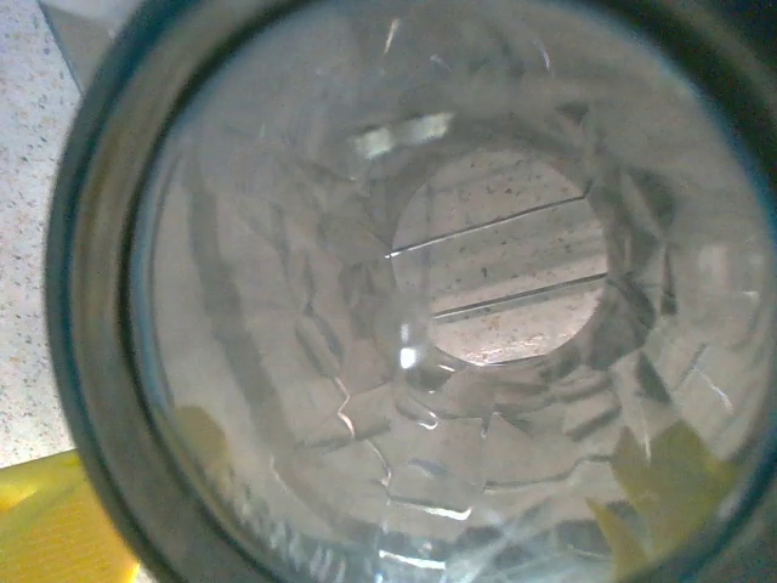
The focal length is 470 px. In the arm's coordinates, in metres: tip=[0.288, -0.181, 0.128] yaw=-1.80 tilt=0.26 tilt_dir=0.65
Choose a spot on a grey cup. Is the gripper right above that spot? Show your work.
Grey cup: at (304, 364)
Where the gripper would land: (451, 290)
Error right in the image ~ -0.065 m
Error up in the image ~ -0.038 m
Image right, in the arm's axes = (cos(yaw), sin(yaw)) = (cos(-1.80), sin(-1.80)) = (-0.227, -0.974)
Image up, in the arm's axes = (-sin(yaw), cos(yaw)) = (0.974, -0.227)
Move = error right * image right + error up * image up = -0.065 * (-0.227, -0.974) + (-0.038) * (0.974, -0.227) = (-0.022, 0.072) m
Goal = tip + move = (0.288, -0.181) + (-0.022, 0.072) = (0.266, -0.109) m
Length of the move = sqrt((-0.022)**2 + 0.072**2) = 0.075 m
Lined up (within 0.02 m)? 0.075 >= 0.02, so no
